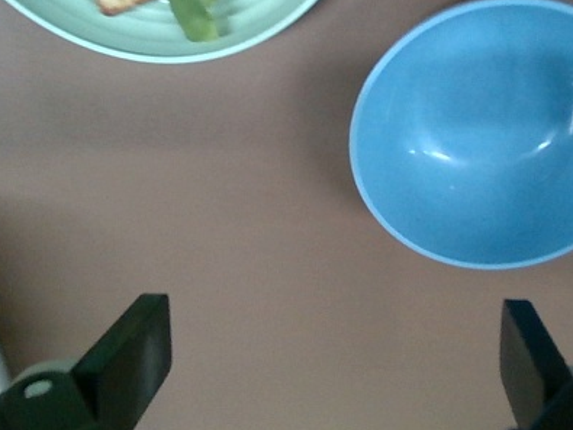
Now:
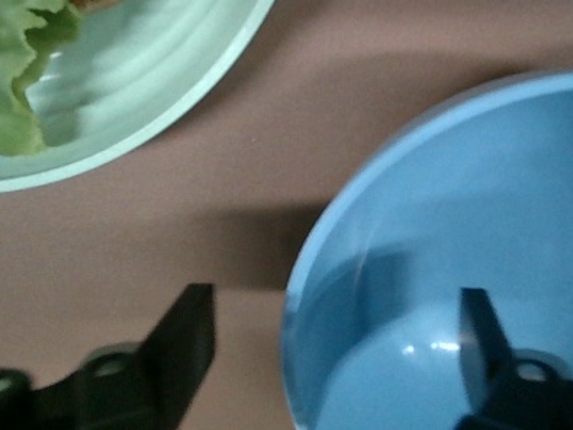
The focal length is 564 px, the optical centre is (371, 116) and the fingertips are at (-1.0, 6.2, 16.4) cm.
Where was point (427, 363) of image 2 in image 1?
[422, 160]
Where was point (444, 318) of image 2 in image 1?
[431, 135]
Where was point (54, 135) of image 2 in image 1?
[220, 30]
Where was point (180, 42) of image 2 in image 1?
out of view
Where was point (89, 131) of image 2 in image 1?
[236, 29]
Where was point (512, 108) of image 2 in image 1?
[474, 18]
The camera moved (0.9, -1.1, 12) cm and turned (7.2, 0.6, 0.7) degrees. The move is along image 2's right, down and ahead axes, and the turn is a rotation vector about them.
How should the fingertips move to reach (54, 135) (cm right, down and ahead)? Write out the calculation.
Same point in image 1: (220, 30)
Lens distortion: small
Without the rotation = (220, 30) rotated by (-7.2, -0.6, -0.7) degrees = (215, 103)
Disparity in x = 215 − 54 = 161 px
Pixels from centre = 215 − 371 = -156 px
Depth = (focal length × move right − pixels from centre × move ahead) ÷ disparity = (564 × 0.9 − (-156) × 12) ÷ 161 = (507.6 − (-1872)) ÷ 161 = 2379.6 ÷ 161 = 14.8 cm
Right of the camera = (x − centre x) × depth ÷ focal length = (54 − 371) × 14.8 ÷ 564 = -8.3 cm
Down from the camera = (y − centre y) × depth ÷ focal length = (135 − 116) × 14.8 ÷ 564 = 0.5 cm
From the fingertips = (right, down, depth) − fingertips = (-8.3, 0.5, 14.8) − (-1.0, 6.2, 16.4) = (-7.3, -5.7, -1.6) cm
If I closed now, would that point be between the fingertips? no
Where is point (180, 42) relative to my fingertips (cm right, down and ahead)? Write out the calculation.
Same point in image 1: out of view, so can't triangulate
Depth ≈ 14.9 cm
Right of the camera = (x − centre x) × depth ÷ focal length = (180 − 371) × 14.9 ÷ 564 = -5.0 cm
Down from the camera = (y − centre y) × depth ÷ focal length = (42 − 116) × 14.9 ÷ 564 = -2.0 cm
From the fingertips = (right, down, depth) − fingertips = (-5.0, -2.0, 14.9) − (-1.0, 6.2, 16.4) = (-4.0, -8.2, -1.5) cm
If I closed now, would that point be between the fingertips? no
